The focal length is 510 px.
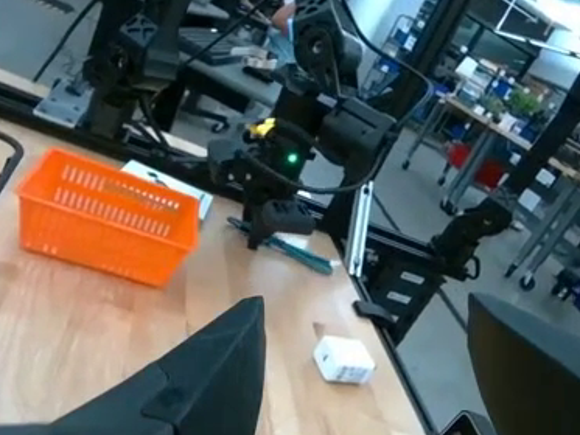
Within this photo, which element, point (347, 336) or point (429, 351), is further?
point (429, 351)

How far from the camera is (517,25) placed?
463.3cm

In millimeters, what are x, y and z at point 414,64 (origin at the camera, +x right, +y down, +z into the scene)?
(172, -211, 689)

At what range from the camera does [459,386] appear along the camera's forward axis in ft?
7.34

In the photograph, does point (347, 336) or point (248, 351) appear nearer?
point (248, 351)

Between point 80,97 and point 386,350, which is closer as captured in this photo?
point 386,350

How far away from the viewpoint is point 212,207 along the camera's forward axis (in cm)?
68.5

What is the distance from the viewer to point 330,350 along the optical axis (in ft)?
1.55

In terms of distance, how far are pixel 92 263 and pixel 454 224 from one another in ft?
2.00

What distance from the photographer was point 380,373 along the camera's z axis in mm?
516

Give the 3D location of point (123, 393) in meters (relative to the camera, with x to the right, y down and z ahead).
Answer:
(-0.021, 0.023, 0.066)

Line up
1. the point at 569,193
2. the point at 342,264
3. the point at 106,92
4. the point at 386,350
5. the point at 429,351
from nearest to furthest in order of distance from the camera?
the point at 386,350 < the point at 106,92 < the point at 342,264 < the point at 429,351 < the point at 569,193

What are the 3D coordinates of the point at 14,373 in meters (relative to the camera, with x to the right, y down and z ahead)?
(-0.176, 0.100, 0.329)

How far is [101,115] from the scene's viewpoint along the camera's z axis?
66.3 cm

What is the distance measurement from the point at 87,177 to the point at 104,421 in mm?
495

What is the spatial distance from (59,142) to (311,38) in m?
0.35

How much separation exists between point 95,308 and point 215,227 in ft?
0.79

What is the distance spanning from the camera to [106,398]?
6.5 centimetres

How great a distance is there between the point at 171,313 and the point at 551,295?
13.380ft

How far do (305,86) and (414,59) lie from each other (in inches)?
9.16

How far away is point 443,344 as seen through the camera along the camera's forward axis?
99.18 inches

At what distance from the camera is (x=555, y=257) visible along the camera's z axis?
3.94 metres

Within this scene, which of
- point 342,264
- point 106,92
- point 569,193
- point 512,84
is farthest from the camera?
point 512,84
